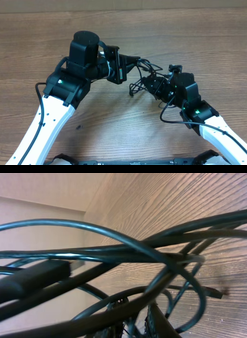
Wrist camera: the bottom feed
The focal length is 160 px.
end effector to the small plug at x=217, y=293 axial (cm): 10.2
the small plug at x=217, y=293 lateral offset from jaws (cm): right by 11.2
